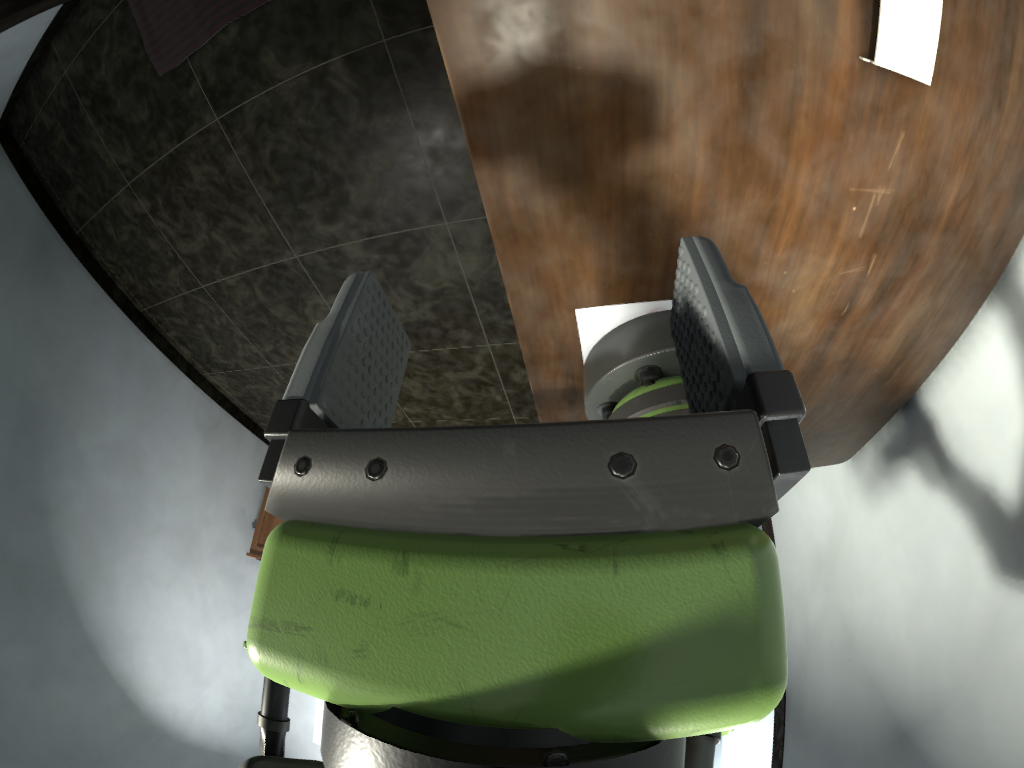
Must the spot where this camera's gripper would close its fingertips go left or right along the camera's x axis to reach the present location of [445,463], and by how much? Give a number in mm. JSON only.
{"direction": "left", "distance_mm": 17}

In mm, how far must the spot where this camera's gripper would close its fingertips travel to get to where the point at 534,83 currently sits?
161

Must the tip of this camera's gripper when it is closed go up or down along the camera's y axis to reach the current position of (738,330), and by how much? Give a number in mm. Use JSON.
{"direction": "down", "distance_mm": 17}

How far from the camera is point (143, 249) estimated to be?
43.97 inches

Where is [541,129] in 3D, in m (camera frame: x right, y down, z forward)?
(0.018, -0.158, 0.217)

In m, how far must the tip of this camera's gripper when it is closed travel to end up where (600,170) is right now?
0.17

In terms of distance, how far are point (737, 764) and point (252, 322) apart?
3.90 m

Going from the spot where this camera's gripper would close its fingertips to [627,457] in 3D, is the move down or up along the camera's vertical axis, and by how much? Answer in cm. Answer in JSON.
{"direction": "down", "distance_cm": 4.1}

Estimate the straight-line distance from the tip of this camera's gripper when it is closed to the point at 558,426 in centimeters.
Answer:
7.0

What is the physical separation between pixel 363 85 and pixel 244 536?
254.4 centimetres

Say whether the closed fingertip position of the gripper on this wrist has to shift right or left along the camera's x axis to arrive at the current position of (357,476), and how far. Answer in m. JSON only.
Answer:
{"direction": "left", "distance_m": 0.034}

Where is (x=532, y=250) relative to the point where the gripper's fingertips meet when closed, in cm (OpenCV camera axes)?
(1.1, -7.3, 17.0)

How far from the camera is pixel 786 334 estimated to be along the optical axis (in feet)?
1.13

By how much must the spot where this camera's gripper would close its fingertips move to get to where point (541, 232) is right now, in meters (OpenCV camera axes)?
(0.017, -0.083, 0.156)

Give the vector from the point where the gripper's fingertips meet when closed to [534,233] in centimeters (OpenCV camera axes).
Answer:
(1.1, -8.2, 15.7)

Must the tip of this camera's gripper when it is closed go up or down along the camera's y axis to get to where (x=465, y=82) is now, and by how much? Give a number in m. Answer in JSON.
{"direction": "up", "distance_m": 0.150}

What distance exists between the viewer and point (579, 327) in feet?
1.20

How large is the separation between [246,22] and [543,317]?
109.2cm

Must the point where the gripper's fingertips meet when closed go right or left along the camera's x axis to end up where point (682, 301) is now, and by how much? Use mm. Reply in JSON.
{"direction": "right", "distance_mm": 45}

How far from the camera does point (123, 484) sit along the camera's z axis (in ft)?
4.18
